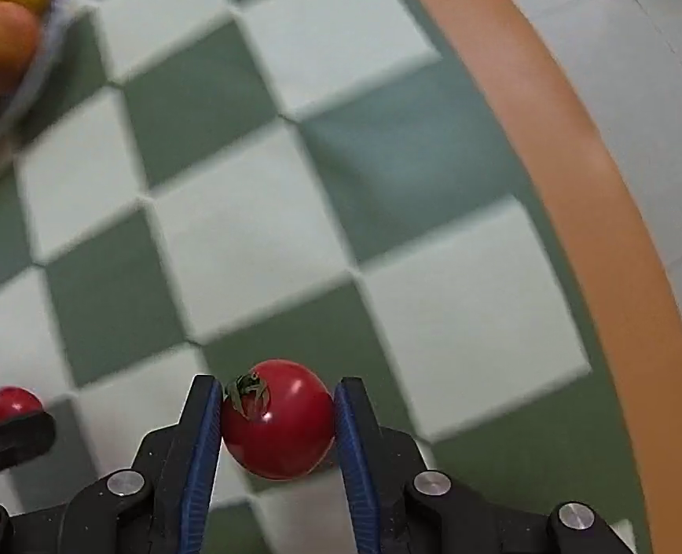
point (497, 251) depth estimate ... 19.0 cm
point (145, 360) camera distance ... 21.5 cm
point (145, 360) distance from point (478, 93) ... 19.6 cm
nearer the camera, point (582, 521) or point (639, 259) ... point (582, 521)
